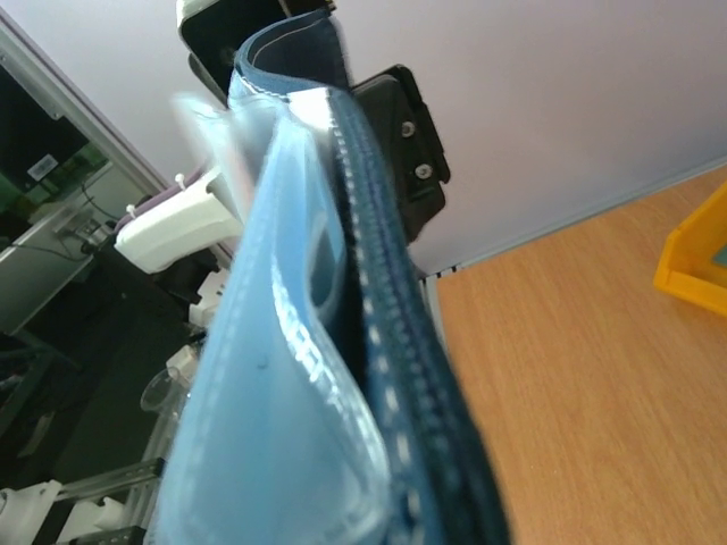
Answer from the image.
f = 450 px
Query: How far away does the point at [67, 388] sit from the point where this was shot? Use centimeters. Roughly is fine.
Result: 315 cm
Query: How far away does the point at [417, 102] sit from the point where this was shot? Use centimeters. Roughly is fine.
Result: 22 cm
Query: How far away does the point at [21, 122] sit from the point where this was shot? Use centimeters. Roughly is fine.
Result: 75 cm
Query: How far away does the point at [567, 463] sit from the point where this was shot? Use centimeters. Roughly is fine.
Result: 48 cm
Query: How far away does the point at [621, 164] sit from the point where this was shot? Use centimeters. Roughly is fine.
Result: 71 cm
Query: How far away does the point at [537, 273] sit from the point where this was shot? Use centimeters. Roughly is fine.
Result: 68 cm
